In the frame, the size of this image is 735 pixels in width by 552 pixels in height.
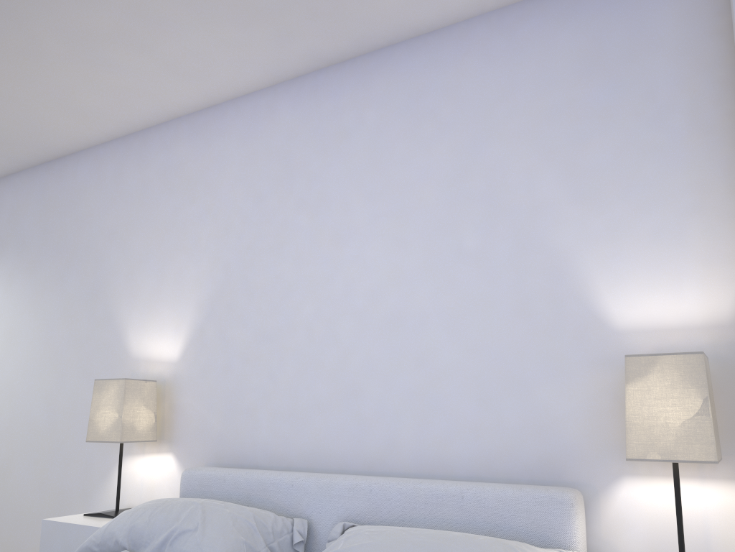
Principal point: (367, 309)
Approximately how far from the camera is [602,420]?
194 centimetres

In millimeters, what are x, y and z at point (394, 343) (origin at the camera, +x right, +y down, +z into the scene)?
(100, 125, 2360)

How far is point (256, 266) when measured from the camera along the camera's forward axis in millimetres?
2772

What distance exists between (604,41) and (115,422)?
2.38 meters

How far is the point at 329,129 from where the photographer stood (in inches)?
105

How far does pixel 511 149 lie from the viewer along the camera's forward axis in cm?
223

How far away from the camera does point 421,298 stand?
2327mm

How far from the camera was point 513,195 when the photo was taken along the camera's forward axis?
2.20 m

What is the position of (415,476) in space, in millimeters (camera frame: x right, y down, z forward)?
(170, 586, 2236)

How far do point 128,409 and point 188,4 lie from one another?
5.36 ft

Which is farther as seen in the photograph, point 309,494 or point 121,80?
point 121,80

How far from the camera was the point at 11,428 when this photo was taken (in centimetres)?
355

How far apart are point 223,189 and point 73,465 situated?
1.60m

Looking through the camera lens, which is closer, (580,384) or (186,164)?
(580,384)

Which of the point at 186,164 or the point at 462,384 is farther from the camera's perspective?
the point at 186,164

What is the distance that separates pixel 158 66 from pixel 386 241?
50.4 inches

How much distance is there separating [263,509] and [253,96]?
1832 millimetres

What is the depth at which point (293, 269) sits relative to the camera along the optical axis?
2.66m

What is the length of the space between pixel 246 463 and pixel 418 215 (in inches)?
48.6

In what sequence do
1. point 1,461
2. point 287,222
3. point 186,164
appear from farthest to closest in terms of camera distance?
point 1,461 > point 186,164 > point 287,222

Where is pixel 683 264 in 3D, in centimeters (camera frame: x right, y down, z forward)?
(94, -13, 189)

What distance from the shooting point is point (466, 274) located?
2249 millimetres

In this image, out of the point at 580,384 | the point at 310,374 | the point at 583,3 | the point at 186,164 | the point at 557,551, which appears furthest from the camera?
the point at 186,164
